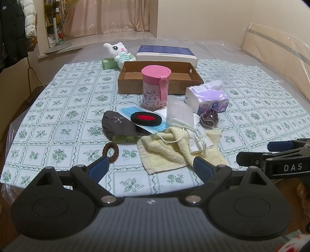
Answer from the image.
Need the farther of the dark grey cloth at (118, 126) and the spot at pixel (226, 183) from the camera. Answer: The dark grey cloth at (118, 126).
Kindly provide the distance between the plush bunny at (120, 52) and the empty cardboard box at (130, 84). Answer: ~11.4 inches.
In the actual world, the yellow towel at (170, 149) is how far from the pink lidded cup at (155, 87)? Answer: ~7.5 inches.
